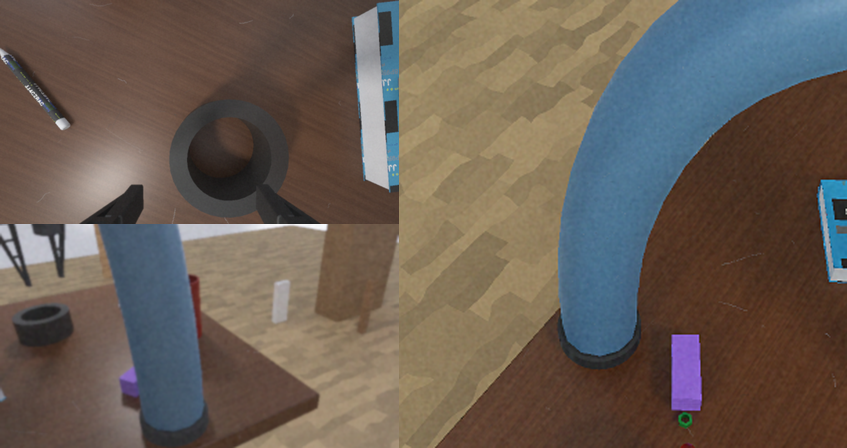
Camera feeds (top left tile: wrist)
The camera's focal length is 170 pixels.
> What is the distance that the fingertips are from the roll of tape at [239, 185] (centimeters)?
Something like 9.7 centimeters.
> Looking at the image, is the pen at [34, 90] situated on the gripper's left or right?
Confirmed: left.
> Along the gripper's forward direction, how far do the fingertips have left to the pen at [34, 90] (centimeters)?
About 9.3 centimeters along the axis.
